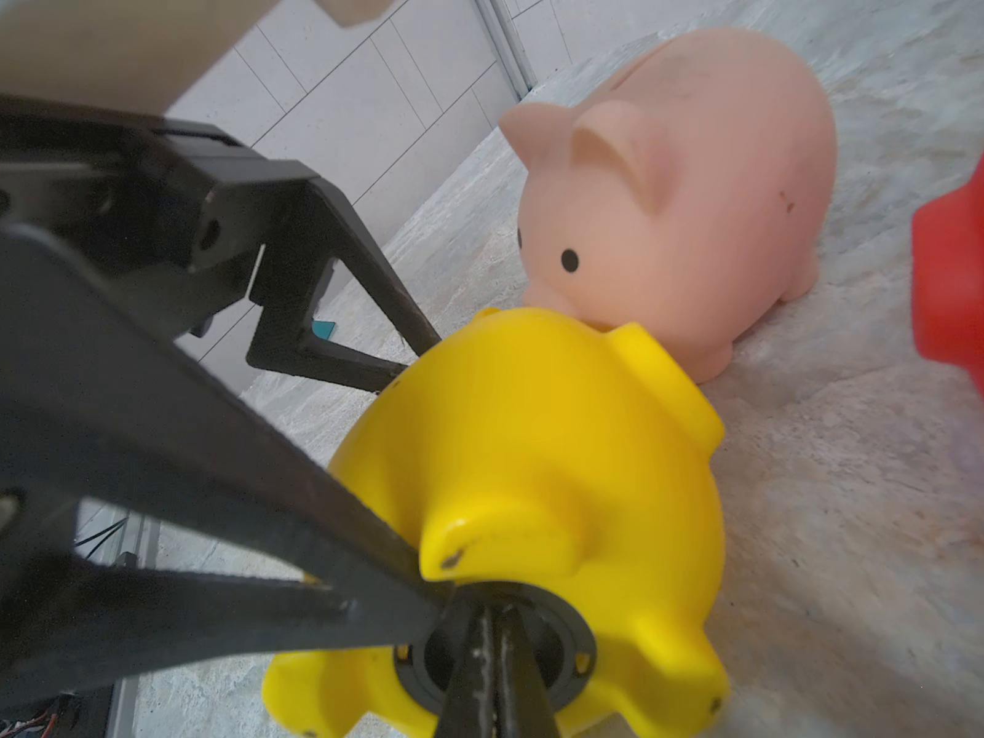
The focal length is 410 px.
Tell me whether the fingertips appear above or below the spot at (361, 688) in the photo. above
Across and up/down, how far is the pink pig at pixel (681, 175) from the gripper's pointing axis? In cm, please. right 5.2 centimetres, then up 8.6 centimetres
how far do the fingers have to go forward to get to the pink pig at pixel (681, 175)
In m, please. 0.067 metres
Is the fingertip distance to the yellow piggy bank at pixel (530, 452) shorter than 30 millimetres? no
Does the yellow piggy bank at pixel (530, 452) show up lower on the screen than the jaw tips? no
